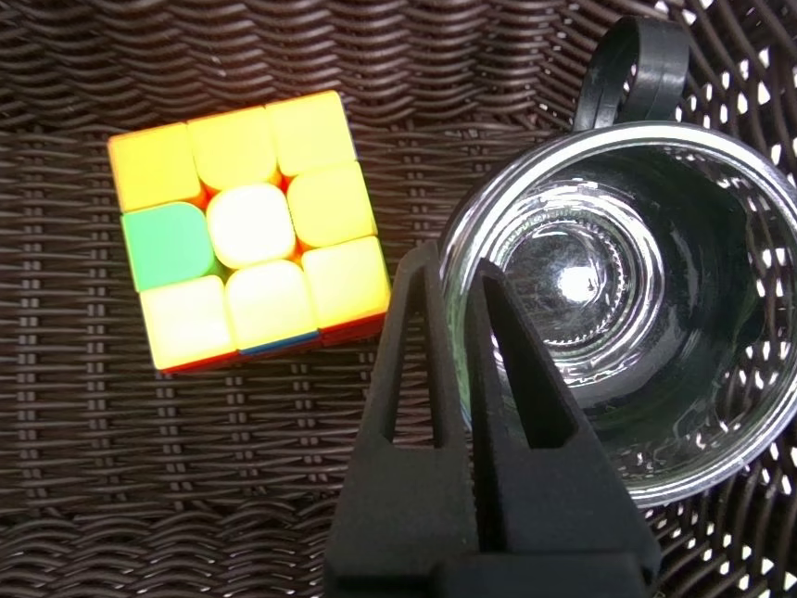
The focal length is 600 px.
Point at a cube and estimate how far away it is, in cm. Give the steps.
Position in the image: (246, 225)
Opposite edges: (209, 234), (289, 215)
Size in the image = √((289 − 209)² + (234 − 215)²) = 82 px
True size ≈ 1.8 cm
Depth = focal length × true size / size in the image = 600 × 1.8 / 82 = 13.2 cm
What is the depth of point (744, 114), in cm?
14.8
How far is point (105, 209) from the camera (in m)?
0.20
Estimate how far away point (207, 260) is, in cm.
13.5
